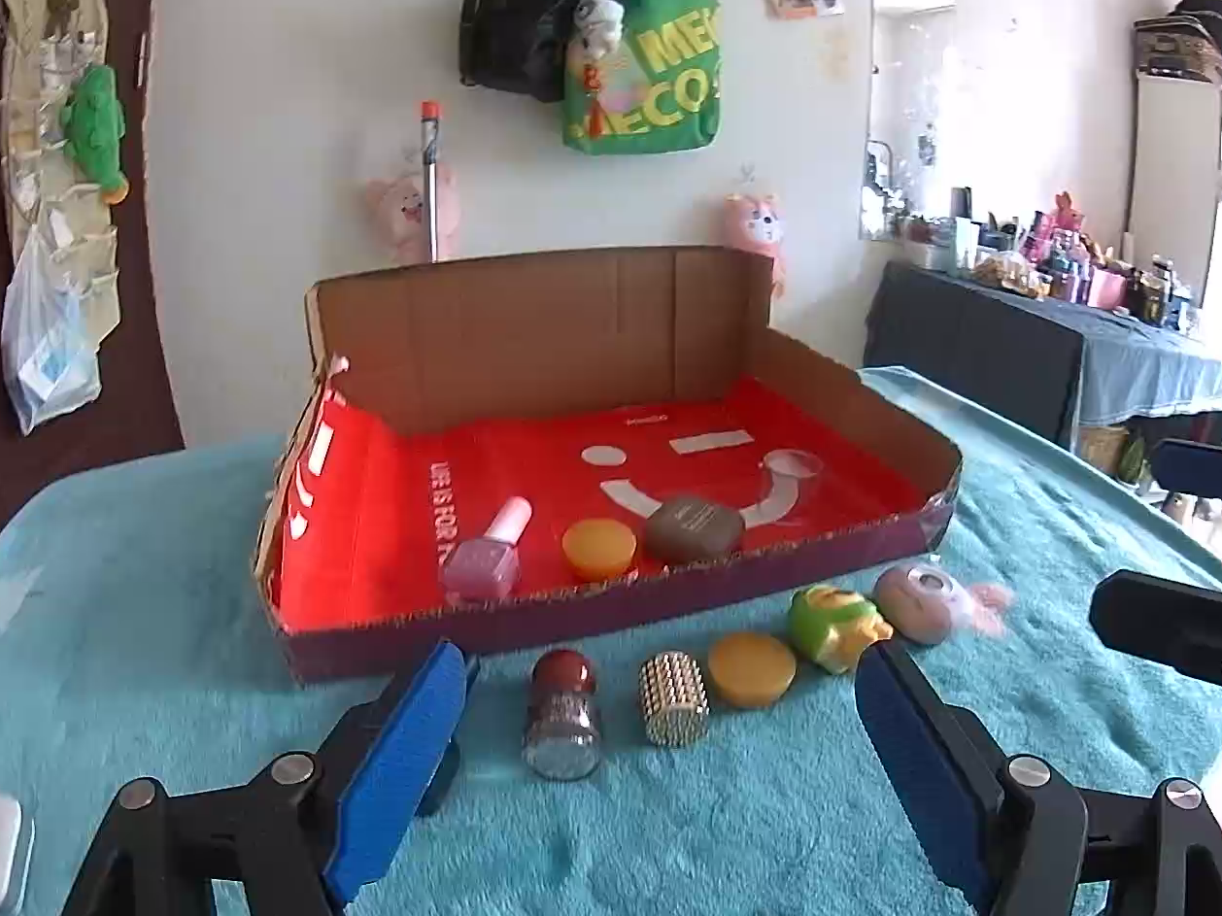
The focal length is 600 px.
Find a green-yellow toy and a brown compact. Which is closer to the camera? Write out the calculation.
Green-yellow toy: at (831, 623), depth ≈ 24.4 cm
Brown compact: at (691, 530), depth ≈ 31.4 cm
Depths: 24.4 < 31.4
Closer to the camera: green-yellow toy
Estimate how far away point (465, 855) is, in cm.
17.0
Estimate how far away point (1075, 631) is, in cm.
26.7
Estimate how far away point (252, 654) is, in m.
0.24
